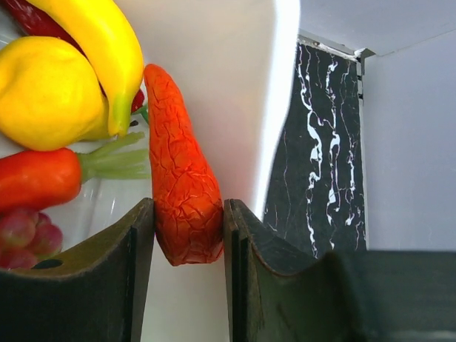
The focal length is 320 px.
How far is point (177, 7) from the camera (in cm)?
20.9
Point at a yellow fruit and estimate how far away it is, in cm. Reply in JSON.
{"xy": [44, 99], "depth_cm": 18.1}
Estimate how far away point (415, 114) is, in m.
0.455
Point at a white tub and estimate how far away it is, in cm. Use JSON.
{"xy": [217, 31], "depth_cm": 20.4}
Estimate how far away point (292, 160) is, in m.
0.383
